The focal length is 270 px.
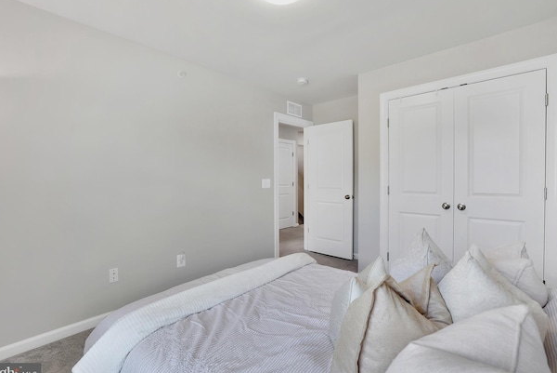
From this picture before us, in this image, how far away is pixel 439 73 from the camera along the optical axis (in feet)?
8.62

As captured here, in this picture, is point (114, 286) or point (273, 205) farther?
point (273, 205)

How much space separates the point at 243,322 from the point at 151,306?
43 centimetres

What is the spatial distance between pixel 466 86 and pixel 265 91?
7.32 feet

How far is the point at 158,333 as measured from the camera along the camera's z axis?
1.12 meters

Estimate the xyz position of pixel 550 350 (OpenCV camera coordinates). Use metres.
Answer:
(0.76, 0.45, 0.76)

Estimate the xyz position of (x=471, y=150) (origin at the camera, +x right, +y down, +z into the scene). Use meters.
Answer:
(1.75, -0.33, 2.47)

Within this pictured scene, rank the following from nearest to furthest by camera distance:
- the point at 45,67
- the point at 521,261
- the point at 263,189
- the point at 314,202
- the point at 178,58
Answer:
the point at 521,261
the point at 45,67
the point at 178,58
the point at 263,189
the point at 314,202

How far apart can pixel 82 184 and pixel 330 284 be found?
2013 mm

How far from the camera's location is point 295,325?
1.21 meters

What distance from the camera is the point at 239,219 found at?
10.8ft

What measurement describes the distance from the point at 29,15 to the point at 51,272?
6.01ft

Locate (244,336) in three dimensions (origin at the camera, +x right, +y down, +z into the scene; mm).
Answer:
(-144, 631, 1130)

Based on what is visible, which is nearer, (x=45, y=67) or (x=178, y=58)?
(x=45, y=67)

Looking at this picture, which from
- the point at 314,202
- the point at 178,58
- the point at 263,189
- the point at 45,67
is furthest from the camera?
the point at 314,202

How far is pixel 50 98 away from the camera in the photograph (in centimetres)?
193

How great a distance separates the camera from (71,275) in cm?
203

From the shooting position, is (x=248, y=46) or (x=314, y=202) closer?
(x=248, y=46)

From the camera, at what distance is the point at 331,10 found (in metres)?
1.95

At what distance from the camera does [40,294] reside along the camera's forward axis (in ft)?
6.23

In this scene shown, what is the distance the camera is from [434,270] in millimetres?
1166

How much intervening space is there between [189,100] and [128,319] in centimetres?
222

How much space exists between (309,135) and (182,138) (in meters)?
2.17
